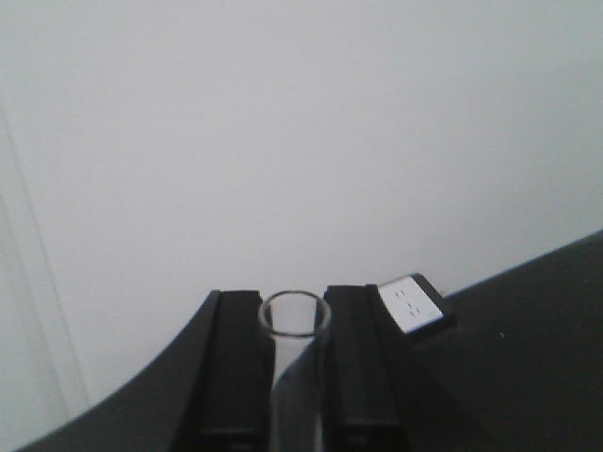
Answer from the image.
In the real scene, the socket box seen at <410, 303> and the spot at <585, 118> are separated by 61.7 centimetres, point to point.
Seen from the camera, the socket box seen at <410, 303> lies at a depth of 78.0 centimetres.
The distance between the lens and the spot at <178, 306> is 65.5 centimetres.
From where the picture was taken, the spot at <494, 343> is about 72.1 centimetres away.
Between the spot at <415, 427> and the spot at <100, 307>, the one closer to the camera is the spot at <415, 427>.
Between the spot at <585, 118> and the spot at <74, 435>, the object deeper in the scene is the spot at <585, 118>.
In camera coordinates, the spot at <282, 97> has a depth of 68.8 centimetres.
